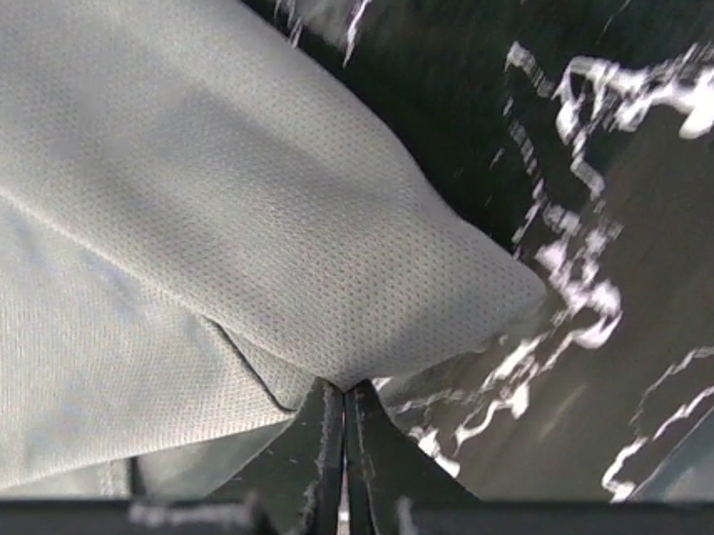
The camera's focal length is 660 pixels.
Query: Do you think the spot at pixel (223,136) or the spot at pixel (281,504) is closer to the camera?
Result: The spot at pixel (281,504).
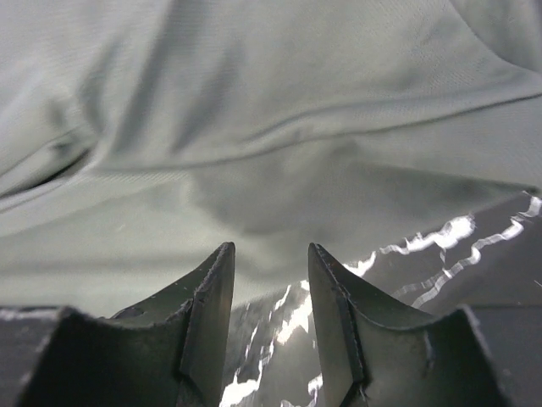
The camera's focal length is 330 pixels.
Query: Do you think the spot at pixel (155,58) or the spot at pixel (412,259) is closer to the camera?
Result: The spot at pixel (155,58).
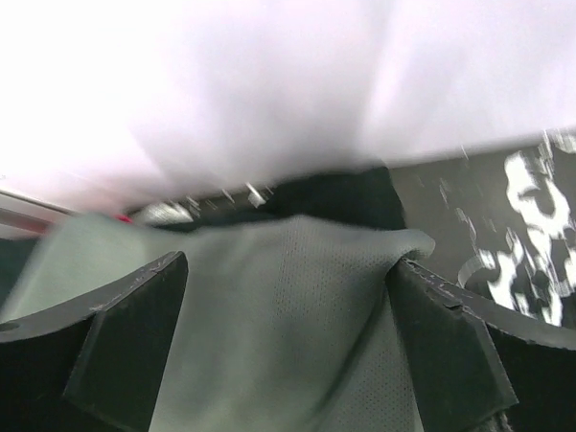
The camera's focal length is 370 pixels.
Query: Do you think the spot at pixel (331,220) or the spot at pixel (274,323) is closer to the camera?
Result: The spot at pixel (274,323).
